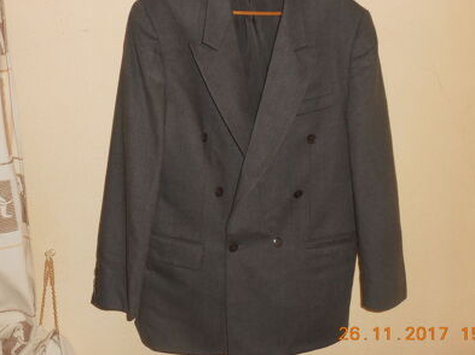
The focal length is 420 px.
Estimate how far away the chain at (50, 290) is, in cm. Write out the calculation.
Edge pixels: (49, 249), (54, 331)
True size ~ 19.0 cm
Size in the image = sqrt((54 - 49)**2 + (331 - 249)**2) = 82 px
Depth = focal length * true size / size in the image = 420 * 19.0 / 82 = 97.3 cm
